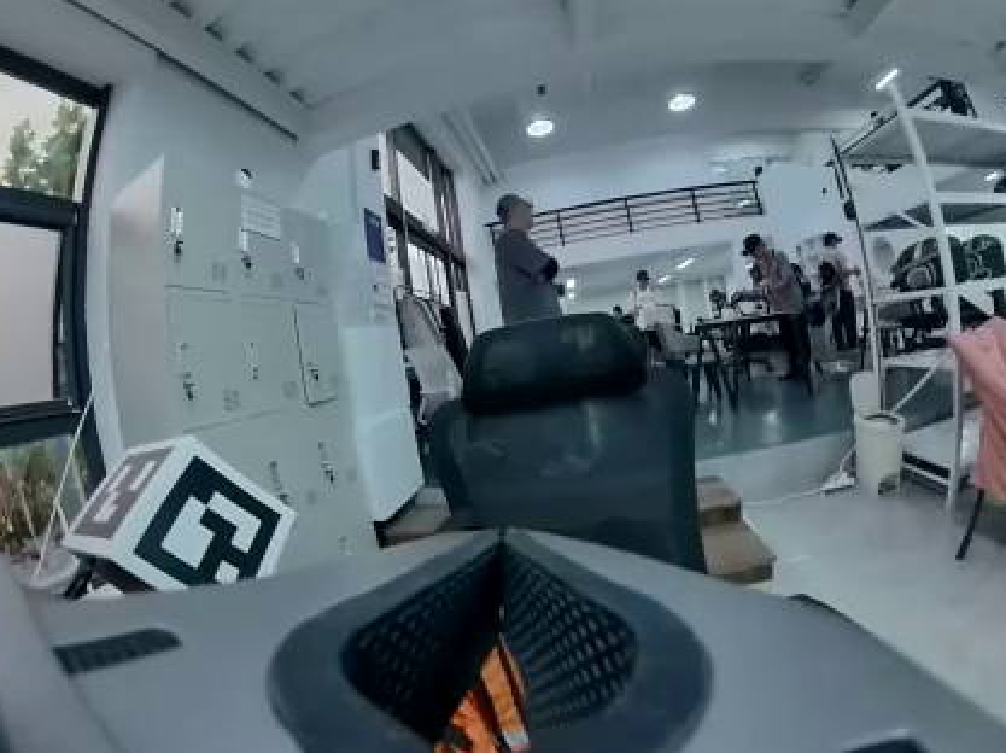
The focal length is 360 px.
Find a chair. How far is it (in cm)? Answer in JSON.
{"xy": [570, 421], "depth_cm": 68.7}
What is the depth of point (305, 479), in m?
1.329
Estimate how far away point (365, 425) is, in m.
1.736
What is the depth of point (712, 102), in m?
4.264
